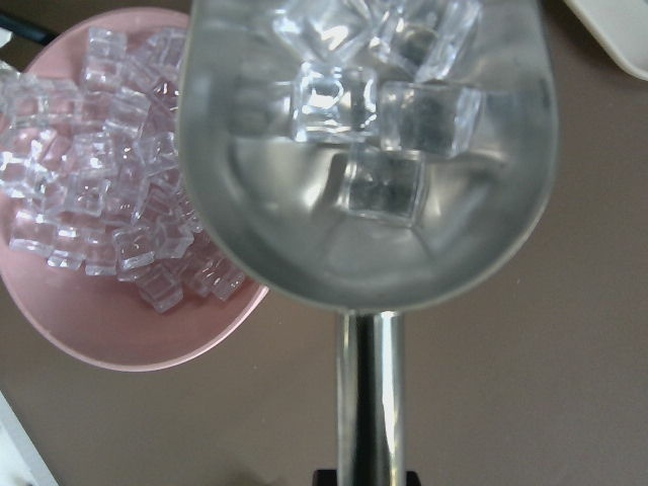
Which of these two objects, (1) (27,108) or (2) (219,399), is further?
(2) (219,399)

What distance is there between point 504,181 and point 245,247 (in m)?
0.081

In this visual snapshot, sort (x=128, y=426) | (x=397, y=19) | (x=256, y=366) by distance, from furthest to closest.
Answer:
1. (x=128, y=426)
2. (x=256, y=366)
3. (x=397, y=19)

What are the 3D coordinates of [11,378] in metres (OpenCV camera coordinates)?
(-0.271, 0.118, 0.402)

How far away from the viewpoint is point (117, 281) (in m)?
0.313

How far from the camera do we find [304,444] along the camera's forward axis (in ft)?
1.105

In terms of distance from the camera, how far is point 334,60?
13.5cm

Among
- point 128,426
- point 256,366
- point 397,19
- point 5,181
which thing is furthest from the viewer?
point 128,426

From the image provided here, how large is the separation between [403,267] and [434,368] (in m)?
0.201

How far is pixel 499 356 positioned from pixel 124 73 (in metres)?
0.296

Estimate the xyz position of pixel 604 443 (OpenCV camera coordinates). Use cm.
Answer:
(17.3, 12.5, 28.8)

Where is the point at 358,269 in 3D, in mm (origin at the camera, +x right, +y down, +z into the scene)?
(9, 8, 131)

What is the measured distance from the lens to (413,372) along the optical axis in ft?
1.037

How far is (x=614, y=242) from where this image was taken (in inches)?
11.21

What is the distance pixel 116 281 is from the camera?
0.313 metres

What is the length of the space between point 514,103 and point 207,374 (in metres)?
0.294

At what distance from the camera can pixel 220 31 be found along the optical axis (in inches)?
5.23

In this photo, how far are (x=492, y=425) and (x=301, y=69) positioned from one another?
26.7cm

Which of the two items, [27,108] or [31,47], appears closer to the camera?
[27,108]

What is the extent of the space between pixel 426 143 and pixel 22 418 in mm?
431

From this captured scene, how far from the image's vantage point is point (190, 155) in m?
0.132

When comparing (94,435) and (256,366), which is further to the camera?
(94,435)

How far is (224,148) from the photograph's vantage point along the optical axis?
134mm
